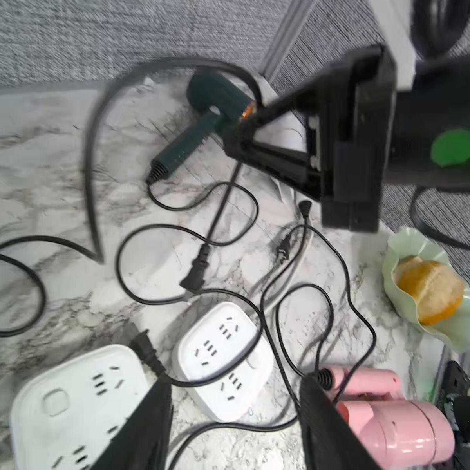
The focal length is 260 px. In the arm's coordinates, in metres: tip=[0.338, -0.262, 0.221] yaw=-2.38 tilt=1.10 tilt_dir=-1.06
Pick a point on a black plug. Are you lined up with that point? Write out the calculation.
Black plug: at (192, 282)
Going straight down, the gripper lands at: (135, 409)
Gap right in the picture ≈ 0.046 m
Gap up in the picture ≈ 0.129 m
Picture right, in the arm's axes = (cos(yaw), sin(yaw)) = (cos(-2.38), sin(-2.38)) = (-0.724, -0.690)
Picture up, in the arm's axes = (-sin(yaw), cos(yaw)) = (0.690, -0.724)
Move = gap right · picture right + gap up · picture up = 0.046 · (-0.724, -0.690) + 0.129 · (0.690, -0.724) = (0.056, -0.125) m
Goal = tip + move = (0.338, -0.262) + (0.056, -0.125) = (0.394, -0.387) m
Length of the move = √(0.056² + (-0.125)²) = 0.137 m
Lined up (within 0.02 m)? 0.137 ≥ 0.02, so no
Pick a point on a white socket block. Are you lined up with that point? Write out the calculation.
White socket block: at (216, 341)
Going straight down, the gripper lands at: (135, 409)
Gap right in the picture ≈ 0.068 m
Gap up in the picture ≈ 0.058 m
Picture right, in the arm's axes = (cos(yaw), sin(yaw)) = (cos(-2.38), sin(-2.38)) = (-0.724, -0.690)
Picture up, in the arm's axes = (-sin(yaw), cos(yaw)) = (0.690, -0.724)
Move = gap right · picture right + gap up · picture up = 0.068 · (-0.724, -0.690) + 0.058 · (0.690, -0.724) = (-0.009, -0.089) m
Goal = tip + move = (0.338, -0.262) + (-0.009, -0.089) = (0.329, -0.351) m
Length of the move = √((-0.009)² + (-0.089)²) = 0.089 m
Lined up (within 0.02 m)? 0.089 ≥ 0.02, so no
